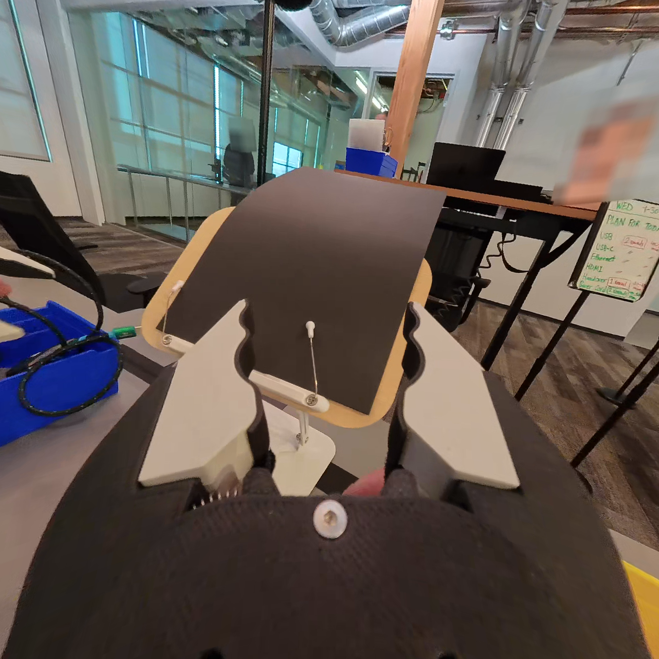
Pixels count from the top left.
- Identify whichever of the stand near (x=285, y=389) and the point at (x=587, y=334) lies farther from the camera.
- the point at (x=587, y=334)
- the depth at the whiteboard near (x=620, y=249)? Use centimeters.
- 96.3 cm
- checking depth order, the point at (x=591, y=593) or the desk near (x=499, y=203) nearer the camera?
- the point at (x=591, y=593)
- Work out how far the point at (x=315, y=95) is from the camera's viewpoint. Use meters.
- 4.226 m
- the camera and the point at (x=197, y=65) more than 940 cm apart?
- no
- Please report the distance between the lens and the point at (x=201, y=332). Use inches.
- 13.3 in
